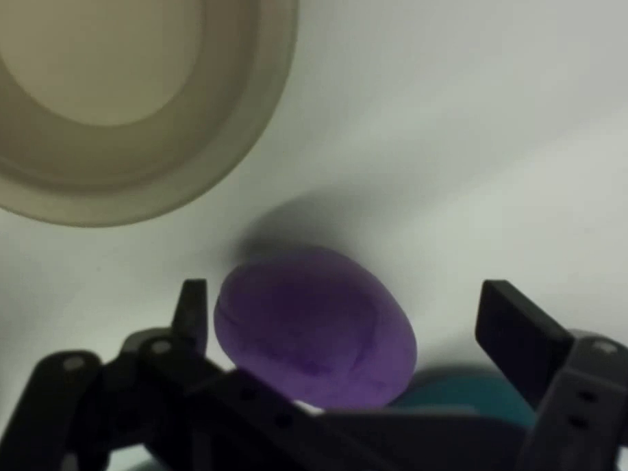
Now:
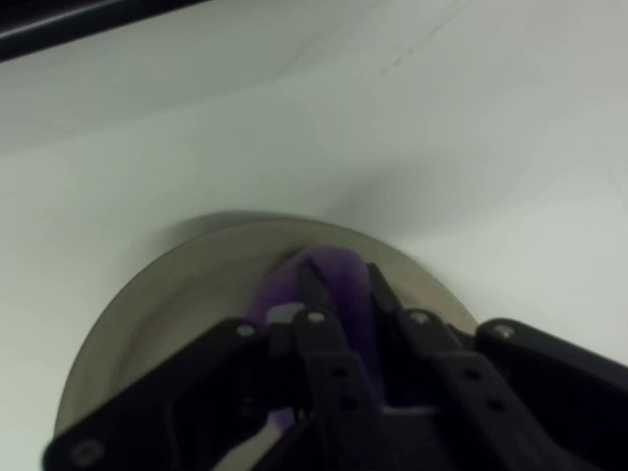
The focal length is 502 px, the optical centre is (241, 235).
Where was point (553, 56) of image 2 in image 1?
out of view
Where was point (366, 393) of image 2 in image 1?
on the gripper
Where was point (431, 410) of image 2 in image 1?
on the gripper
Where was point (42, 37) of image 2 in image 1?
out of view
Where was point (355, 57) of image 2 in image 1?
out of view
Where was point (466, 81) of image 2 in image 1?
out of view
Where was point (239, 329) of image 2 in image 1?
on the gripper
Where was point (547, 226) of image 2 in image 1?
out of view
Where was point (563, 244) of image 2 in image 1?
out of view
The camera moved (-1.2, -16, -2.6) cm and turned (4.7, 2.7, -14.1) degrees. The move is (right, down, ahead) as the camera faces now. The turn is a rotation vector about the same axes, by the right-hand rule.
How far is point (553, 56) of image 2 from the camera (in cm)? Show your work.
In image 1: out of view, so can't triangulate
Depth: about 18.6 cm
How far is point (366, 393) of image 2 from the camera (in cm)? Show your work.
In image 1: it moves with the camera, so can't triangulate
Depth: about 9.3 cm
